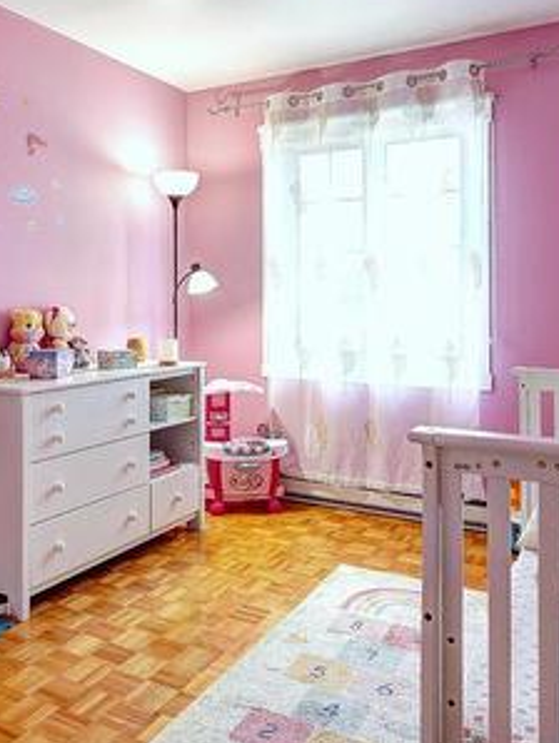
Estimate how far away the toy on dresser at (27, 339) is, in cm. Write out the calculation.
Edges: (27, 307), (22, 371)
Real span ≈ 27.0 cm
Apparent span = √((27 - 22)² + (371 - 307)²) = 64 px
Focal length ≈ 680 px
Depth = focal length × real span / apparent span = 680 × 27.0 / 64 = 286.9 cm
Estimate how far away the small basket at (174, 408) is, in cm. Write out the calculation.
Edges: (150, 406), (193, 406)
Real span ≈ 20.0 cm
Apparent span = 193 - 150 = 43 px
Depth = focal length × real span / apparent span = 680 × 20.0 / 43 = 316.3 cm
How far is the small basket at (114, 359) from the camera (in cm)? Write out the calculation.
Edges: (96, 362), (137, 361)
Real span ≈ 18.2 cm
Apparent span = √((137 - 96)² + (362 - 361)²) = 41 px
Depth = focal length × real span / apparent span = 680 × 18.2 / 41 = 301.9 cm
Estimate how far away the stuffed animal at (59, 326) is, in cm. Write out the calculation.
Edges: (59, 305), (59, 348)
Real span ≈ 19.5 cm
Apparent span = 348 - 305 = 43 px
Depth = focal length × real span / apparent span = 680 × 19.5 / 43 = 308.4 cm
